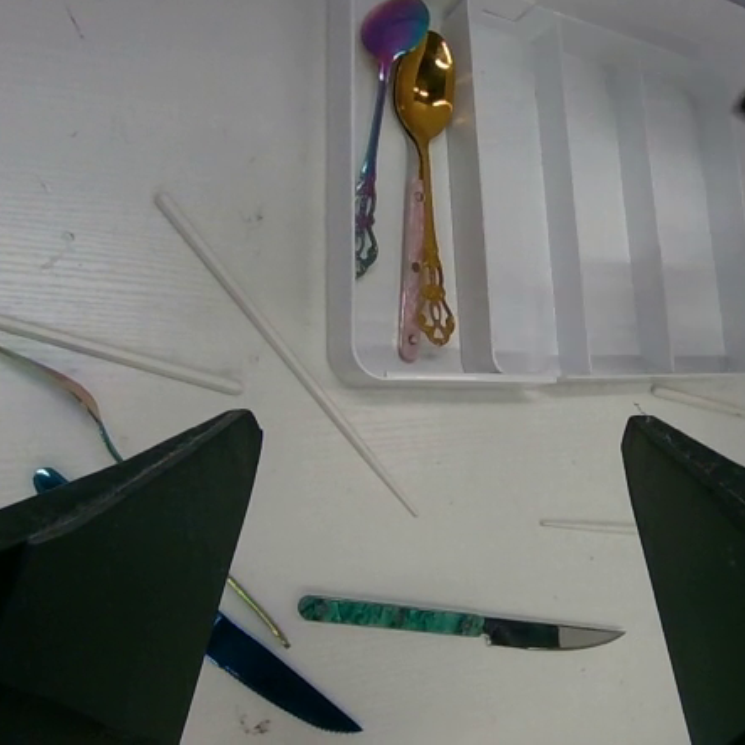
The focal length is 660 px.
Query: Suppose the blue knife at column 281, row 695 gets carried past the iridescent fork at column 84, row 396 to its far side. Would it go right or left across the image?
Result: left
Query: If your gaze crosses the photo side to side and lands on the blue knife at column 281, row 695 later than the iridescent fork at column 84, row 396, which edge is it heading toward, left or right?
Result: right
